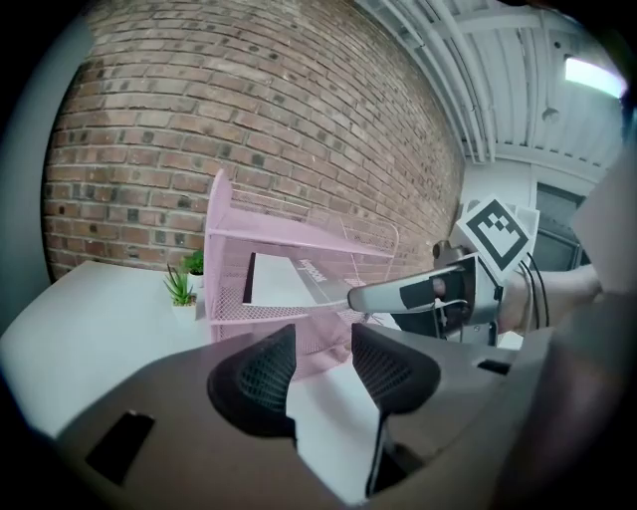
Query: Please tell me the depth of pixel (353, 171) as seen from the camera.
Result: 61.5 centimetres
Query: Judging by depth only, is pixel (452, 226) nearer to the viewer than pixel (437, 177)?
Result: No
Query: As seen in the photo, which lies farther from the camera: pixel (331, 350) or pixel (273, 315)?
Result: Pixel (331, 350)
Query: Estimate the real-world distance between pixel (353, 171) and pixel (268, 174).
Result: 37.5 centimetres
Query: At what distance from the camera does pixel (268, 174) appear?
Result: 44.7 centimetres
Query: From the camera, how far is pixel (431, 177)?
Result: 102.0 centimetres
